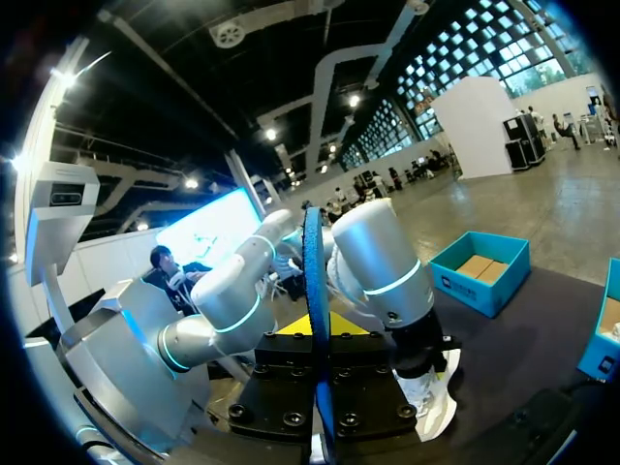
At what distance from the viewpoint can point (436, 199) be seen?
5.093 m

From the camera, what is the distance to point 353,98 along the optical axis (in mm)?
5625

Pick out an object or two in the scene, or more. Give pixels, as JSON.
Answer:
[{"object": "insole", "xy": [312, 262]}]

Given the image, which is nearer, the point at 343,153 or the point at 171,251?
the point at 171,251

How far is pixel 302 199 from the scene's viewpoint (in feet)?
22.306

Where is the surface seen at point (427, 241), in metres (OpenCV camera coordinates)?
(1.782, 0.059, 3.184)

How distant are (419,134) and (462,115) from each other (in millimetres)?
2402

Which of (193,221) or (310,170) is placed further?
(310,170)

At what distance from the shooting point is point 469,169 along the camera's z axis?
189.07 inches

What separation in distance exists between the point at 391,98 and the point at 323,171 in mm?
3935

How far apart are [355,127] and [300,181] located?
294.1cm

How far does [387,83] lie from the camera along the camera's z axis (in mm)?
5371

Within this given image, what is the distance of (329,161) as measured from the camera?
22.849 ft

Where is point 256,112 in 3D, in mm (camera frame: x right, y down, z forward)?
(-1919, -3565, 4782)

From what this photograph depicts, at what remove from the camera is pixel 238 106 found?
423.9 centimetres

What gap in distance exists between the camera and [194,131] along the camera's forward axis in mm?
4067

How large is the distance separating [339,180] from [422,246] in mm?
4448

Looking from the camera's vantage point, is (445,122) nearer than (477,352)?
No
